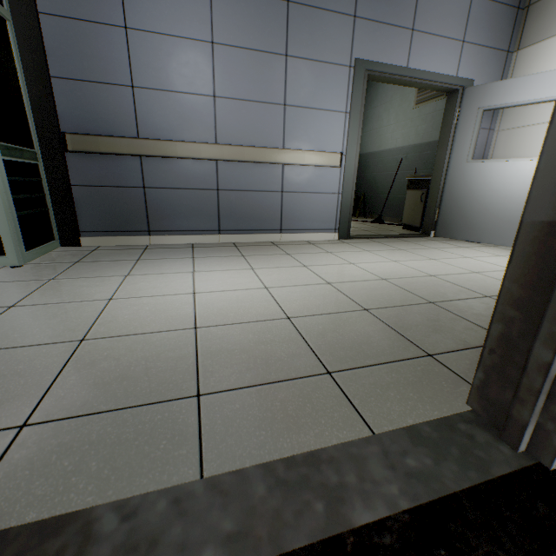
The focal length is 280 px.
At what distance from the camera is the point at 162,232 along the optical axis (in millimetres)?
3330

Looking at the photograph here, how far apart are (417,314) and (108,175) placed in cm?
326

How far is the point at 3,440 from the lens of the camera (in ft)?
2.56

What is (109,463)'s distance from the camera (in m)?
0.72

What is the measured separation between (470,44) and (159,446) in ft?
17.9

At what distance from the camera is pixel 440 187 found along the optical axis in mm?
4262

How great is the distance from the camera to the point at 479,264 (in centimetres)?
288

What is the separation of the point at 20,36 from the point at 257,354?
11.7ft

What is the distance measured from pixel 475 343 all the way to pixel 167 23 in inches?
149

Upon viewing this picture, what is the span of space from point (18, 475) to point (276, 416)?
67cm

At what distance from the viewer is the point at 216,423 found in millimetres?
855

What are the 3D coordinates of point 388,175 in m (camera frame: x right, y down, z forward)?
(2.58, -2.38, 6.47)

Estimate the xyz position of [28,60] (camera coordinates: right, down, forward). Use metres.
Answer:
(-2.28, -1.98, 2.54)

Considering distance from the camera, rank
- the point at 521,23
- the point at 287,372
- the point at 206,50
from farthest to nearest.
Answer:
the point at 521,23 > the point at 206,50 > the point at 287,372

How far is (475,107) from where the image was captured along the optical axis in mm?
3723

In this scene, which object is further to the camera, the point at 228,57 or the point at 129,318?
the point at 228,57

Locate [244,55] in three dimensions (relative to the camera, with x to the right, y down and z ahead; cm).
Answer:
(-36, -242, 302)

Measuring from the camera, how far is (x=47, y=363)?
111cm

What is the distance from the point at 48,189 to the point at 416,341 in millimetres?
3601

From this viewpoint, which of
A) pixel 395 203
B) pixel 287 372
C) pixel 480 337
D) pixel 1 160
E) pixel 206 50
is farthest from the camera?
pixel 395 203

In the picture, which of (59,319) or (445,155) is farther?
(445,155)

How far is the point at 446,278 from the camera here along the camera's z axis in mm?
2375

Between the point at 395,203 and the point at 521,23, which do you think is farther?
the point at 395,203
